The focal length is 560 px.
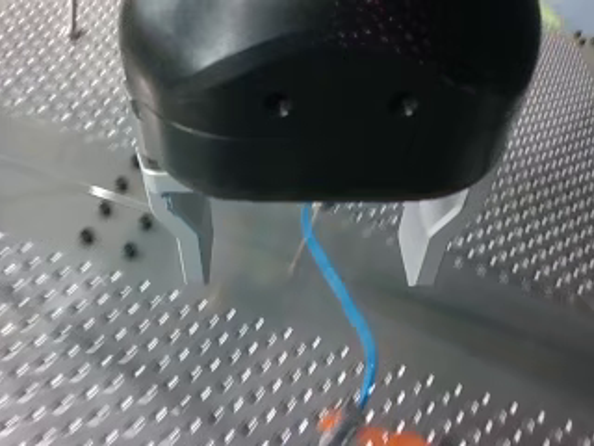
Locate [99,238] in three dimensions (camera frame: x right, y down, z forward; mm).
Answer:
(-137, 11, 384)

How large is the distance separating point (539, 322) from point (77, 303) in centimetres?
34.3

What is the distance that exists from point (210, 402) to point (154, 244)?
0.125 metres

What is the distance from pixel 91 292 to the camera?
351mm

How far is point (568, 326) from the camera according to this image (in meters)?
0.459

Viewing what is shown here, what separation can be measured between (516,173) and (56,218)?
1.492 feet

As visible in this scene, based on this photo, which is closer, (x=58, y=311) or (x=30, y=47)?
(x=58, y=311)

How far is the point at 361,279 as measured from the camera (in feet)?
1.409

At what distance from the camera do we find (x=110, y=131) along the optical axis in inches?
18.43

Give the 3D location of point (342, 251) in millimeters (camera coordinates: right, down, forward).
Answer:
(36, 23, 446)

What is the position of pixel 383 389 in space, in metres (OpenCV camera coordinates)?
(0.055, 0.107, 0.364)

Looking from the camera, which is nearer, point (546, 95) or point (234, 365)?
point (234, 365)

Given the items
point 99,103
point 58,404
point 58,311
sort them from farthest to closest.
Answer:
point 99,103 > point 58,311 > point 58,404

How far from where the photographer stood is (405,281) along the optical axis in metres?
0.442

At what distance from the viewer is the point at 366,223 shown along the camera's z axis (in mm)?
479

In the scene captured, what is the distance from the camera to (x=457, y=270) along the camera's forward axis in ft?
1.538

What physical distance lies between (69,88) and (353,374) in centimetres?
34.6

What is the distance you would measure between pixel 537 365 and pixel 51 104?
17.11 inches

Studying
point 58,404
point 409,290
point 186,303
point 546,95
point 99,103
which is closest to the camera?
point 58,404

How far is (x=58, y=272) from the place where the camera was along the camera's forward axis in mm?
356

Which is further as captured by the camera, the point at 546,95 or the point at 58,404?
the point at 546,95

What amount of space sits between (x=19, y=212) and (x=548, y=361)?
39.3 cm

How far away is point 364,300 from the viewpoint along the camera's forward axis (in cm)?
41.6
